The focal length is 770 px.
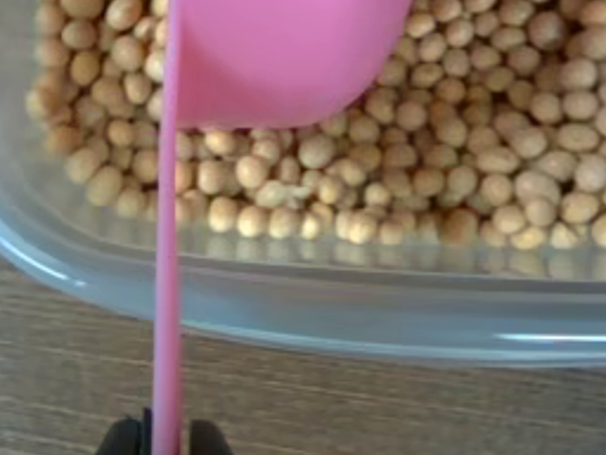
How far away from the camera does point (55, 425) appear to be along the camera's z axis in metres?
0.19

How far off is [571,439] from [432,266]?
74mm

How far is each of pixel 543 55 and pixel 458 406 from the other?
85mm

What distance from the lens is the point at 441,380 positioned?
19.3 cm

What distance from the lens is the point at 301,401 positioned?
193mm

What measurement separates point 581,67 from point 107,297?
0.10m

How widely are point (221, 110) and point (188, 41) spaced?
1.3cm

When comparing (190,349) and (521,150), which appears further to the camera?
(190,349)

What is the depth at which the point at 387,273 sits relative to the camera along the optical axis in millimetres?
125

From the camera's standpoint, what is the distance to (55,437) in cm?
19.3

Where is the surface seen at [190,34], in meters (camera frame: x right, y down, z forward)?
(-0.016, -0.027, 0.105)

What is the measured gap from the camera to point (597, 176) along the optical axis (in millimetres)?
151

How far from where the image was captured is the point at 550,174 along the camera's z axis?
0.504 ft

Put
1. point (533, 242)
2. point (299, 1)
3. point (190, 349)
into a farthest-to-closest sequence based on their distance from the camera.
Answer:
point (190, 349), point (533, 242), point (299, 1)

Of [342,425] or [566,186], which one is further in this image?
[342,425]

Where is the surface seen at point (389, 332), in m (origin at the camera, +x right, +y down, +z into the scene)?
(0.012, 0.016, 0.121)

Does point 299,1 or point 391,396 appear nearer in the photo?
point 299,1

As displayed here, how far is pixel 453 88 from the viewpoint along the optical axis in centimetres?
15.9

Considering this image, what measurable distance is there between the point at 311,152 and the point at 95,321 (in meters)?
0.07

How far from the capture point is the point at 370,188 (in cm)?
15.9

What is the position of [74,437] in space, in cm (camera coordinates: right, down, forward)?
(-5.9, 5.4, 19.3)

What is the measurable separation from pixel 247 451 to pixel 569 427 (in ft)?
0.25

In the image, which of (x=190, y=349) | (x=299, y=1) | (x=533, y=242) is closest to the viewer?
(x=299, y=1)
